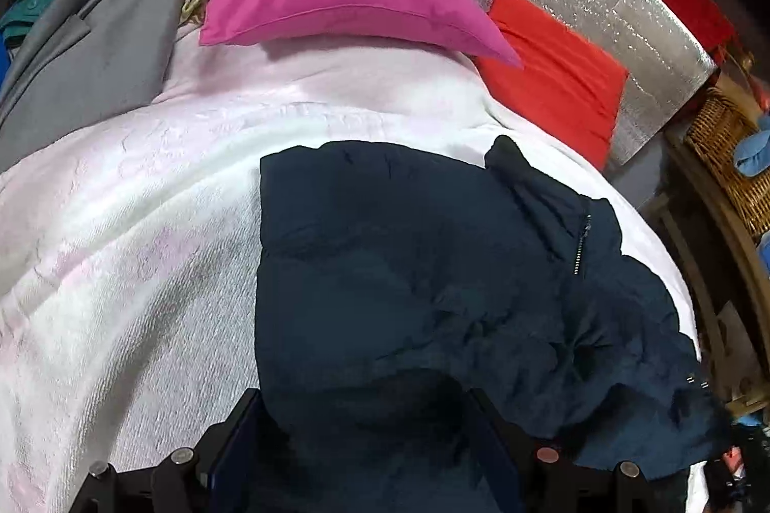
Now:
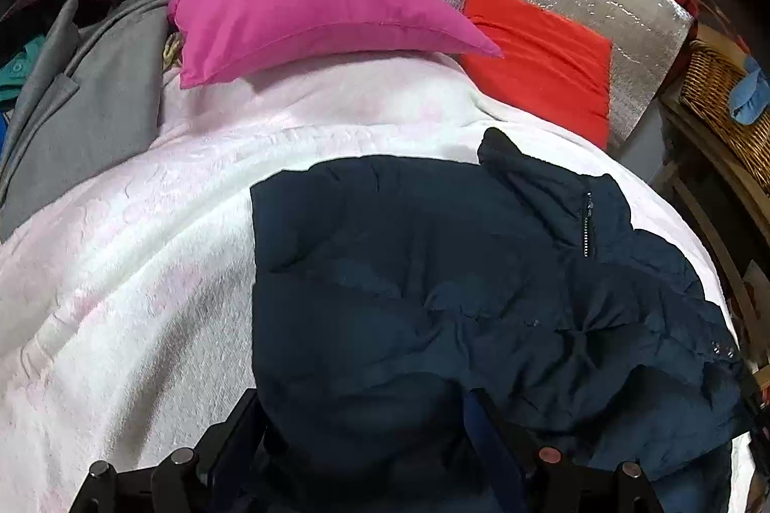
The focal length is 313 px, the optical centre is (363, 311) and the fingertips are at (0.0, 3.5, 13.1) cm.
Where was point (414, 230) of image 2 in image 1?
[428, 226]
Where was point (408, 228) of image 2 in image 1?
[424, 223]
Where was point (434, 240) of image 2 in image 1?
[446, 239]
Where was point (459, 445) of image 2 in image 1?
[455, 442]
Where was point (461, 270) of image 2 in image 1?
[468, 273]
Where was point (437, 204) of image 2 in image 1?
[447, 203]
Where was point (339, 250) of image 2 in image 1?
[351, 238]
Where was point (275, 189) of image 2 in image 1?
[288, 164]
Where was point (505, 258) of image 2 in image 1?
[506, 266]
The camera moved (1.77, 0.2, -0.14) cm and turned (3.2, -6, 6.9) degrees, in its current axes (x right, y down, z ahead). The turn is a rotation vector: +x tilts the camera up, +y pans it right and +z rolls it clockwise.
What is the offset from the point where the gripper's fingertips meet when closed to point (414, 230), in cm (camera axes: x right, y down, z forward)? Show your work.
In image 1: (428, 226)
Lens distortion: small
Without the rotation = (428, 226) rotated by (-3.2, 6, -6.9) degrees = (452, 233)
Disparity in x = 452 − 414 = 38 px
Pixels from centre = 452 − 363 = 89 px
Depth = (focal length × move right − pixels from centre × move ahead) / disparity = (313 × 1.77 − 89 × (-0.14)) / 38 = (554.01 − (-12.46)) / 38 = 566.47 / 38 = 14.9 cm
Right of the camera ≈ 2.5 cm
Down from the camera ≈ -4.0 cm
From the fingertips = (right, down, depth) − fingertips = (2.5, -4.0, 14.9) − (0.0, 3.5, 13.1) = (2.5, -7.5, 1.8) cm
Between the fingers? no
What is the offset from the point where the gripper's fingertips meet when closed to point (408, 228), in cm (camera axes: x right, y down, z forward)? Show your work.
In image 1: (424, 223)
Lens distortion: small
Without the rotation = (424, 223) rotated by (-3.2, 6, -6.9) degrees = (447, 231)
Disparity in x = 447 − 408 = 39 px
Pixels from centre = 447 − 363 = 84 px
Depth = (focal length × move right − pixels from centre × move ahead) / disparity = (313 × 1.77 − 84 × (-0.14)) / 39 = (554.01 − (-11.76)) / 39 = 565.77 / 39 = 14.5 cm
Right of the camera ≈ 2.2 cm
Down from the camera ≈ -4.0 cm
From the fingertips = (right, down, depth) − fingertips = (2.2, -4.0, 14.5) − (0.0, 3.5, 13.1) = (2.2, -7.5, 1.4) cm
Between the fingers? no
